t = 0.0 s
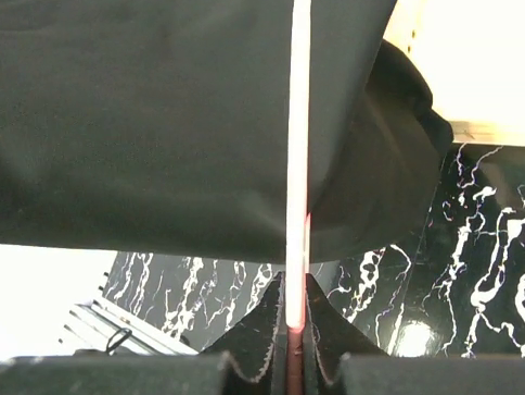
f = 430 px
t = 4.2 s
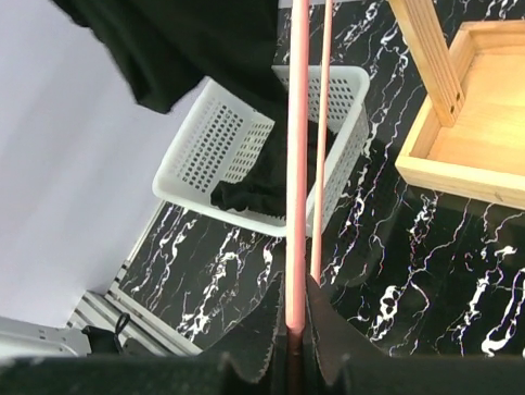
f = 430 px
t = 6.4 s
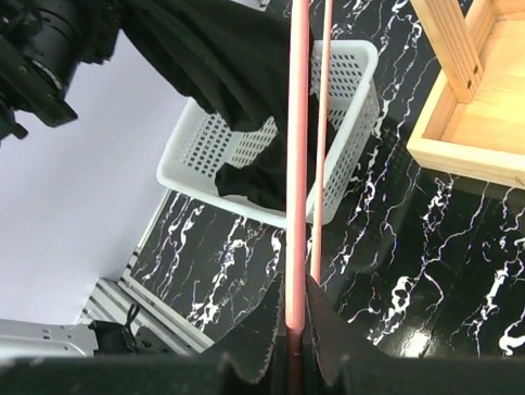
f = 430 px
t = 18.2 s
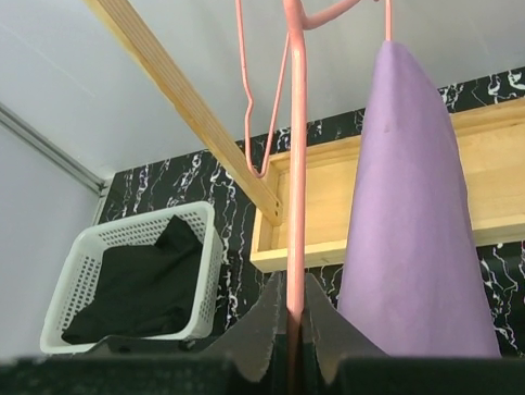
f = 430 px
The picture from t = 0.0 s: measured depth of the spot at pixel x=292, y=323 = 3.7 inches
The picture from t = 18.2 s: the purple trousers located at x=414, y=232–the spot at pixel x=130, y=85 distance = 33.0 inches
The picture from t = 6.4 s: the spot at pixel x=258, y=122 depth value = 20.5 inches
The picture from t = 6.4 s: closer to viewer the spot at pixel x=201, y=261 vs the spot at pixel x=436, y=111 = The spot at pixel x=436, y=111
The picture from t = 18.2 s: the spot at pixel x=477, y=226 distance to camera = 23.3 inches
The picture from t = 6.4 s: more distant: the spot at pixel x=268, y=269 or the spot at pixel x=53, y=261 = The spot at pixel x=53, y=261
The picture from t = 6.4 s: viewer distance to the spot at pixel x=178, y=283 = 29.7 inches
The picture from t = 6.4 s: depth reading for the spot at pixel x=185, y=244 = 31.0 inches
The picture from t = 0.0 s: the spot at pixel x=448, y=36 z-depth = 20.2 inches
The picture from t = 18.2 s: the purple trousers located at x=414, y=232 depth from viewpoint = 8.1 inches
